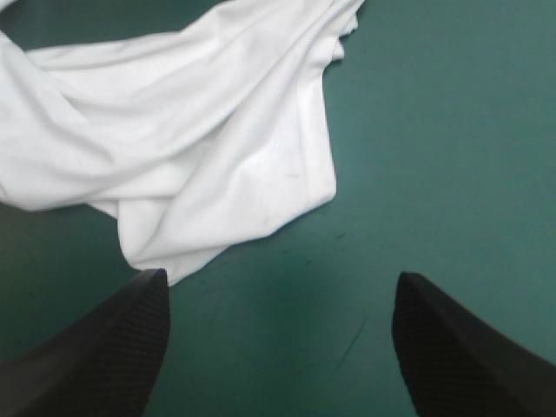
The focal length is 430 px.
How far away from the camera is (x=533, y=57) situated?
34.9 centimetres

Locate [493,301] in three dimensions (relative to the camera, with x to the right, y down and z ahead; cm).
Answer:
(15.8, 8.3, 31.6)

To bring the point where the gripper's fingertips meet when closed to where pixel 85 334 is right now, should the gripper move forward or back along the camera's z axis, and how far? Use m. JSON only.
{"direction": "back", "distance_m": 0.039}

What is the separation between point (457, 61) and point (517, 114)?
0.06m

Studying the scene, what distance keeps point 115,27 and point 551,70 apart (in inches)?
14.02

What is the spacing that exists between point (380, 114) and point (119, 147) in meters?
0.21

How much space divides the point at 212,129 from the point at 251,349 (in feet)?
0.56

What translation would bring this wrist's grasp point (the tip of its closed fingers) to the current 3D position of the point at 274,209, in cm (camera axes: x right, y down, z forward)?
(-0.3, -1.6, 20.5)

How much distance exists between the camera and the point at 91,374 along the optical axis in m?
0.08

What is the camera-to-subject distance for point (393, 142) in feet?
1.11

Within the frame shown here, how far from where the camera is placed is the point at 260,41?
355 millimetres

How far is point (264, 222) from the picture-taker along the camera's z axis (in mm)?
326

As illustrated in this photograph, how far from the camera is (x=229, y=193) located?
13.10 inches

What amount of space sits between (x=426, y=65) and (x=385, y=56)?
33 millimetres

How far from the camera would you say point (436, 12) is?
0.36 m

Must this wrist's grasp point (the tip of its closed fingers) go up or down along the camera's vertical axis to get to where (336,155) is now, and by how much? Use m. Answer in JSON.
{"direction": "up", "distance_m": 0.058}

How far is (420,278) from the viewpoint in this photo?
0.11 meters

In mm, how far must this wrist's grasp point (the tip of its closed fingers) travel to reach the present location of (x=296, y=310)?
205

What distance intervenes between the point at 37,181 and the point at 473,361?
0.34 metres

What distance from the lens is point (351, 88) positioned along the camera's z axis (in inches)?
13.69

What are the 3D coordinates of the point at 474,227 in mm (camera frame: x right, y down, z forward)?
(149, 29, 326)

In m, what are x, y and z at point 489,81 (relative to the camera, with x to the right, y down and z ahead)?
(0.170, -0.086, 0.346)
